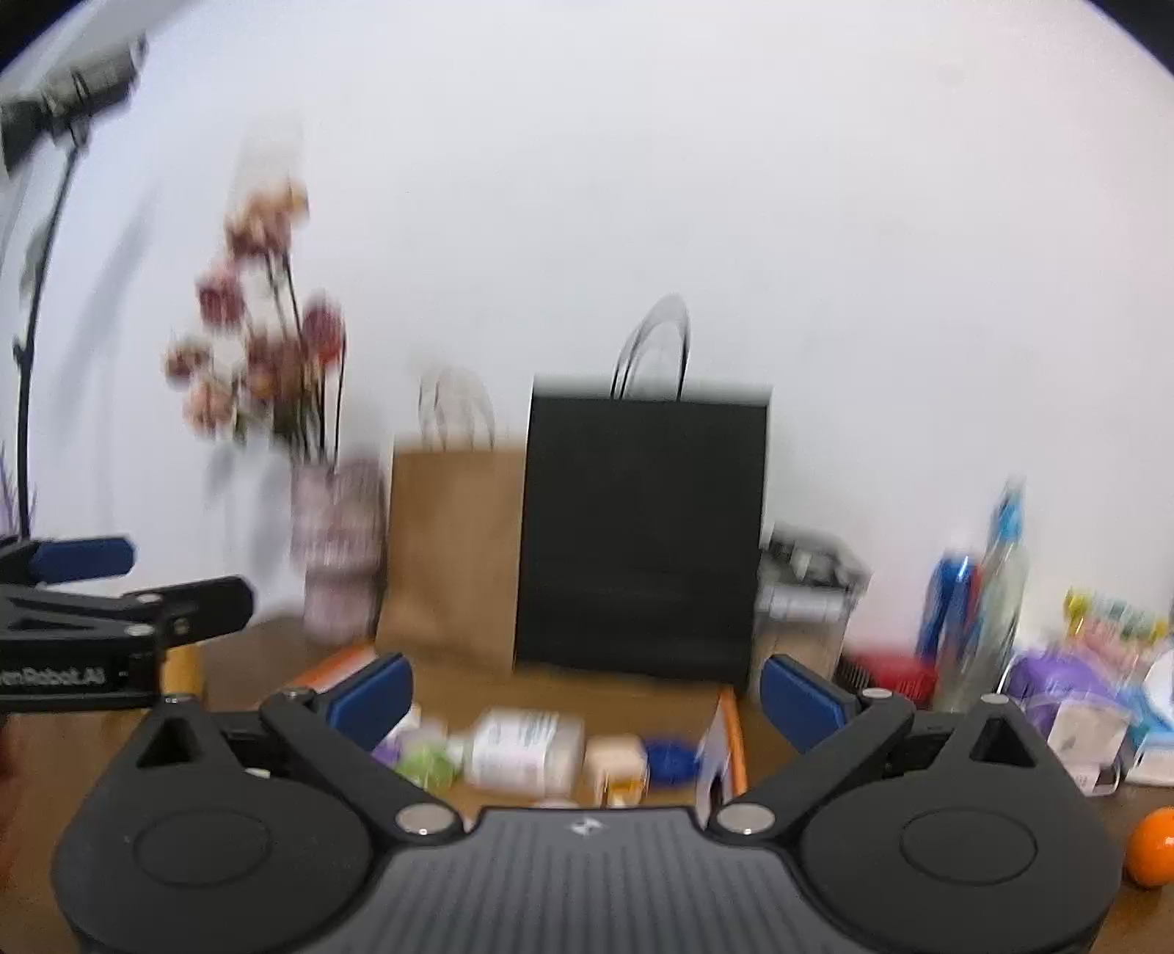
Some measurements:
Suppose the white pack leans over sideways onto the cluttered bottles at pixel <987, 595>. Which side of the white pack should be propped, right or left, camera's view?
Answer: right
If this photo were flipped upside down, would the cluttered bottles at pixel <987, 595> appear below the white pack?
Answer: yes
